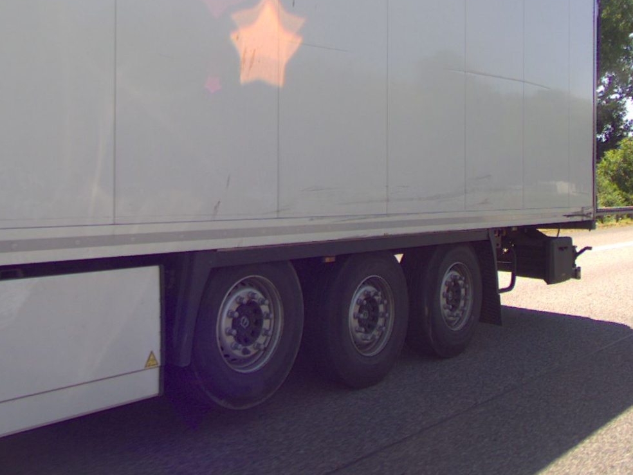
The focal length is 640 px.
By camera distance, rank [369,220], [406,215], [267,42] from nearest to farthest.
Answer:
1. [267,42]
2. [369,220]
3. [406,215]

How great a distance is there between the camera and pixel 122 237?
2997mm

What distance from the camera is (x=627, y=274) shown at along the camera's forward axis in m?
11.9

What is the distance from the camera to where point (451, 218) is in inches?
222

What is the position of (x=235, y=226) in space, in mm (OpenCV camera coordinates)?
(-456, -56, 3564)

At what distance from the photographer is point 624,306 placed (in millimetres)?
8763

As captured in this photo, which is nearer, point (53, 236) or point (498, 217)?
point (53, 236)

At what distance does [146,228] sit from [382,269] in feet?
18.3

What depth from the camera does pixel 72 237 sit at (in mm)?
2758

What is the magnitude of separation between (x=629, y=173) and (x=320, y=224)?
1604 inches

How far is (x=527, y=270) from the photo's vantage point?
790 centimetres

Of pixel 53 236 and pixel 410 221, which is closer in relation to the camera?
pixel 53 236

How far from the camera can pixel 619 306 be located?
8.79 meters

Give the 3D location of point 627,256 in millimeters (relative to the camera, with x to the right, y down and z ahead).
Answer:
(6418, 337, 14946)

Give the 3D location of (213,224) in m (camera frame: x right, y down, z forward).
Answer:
(-0.56, -0.07, 3.43)

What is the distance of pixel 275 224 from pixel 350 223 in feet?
2.69

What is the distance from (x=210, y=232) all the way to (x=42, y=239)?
0.99m

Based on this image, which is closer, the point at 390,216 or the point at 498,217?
the point at 390,216

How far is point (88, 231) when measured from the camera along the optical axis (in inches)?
112

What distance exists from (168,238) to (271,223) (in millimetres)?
720

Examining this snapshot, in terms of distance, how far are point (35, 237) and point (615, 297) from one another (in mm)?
8443

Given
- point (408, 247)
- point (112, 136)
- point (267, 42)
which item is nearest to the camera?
point (112, 136)

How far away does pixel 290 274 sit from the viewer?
734cm
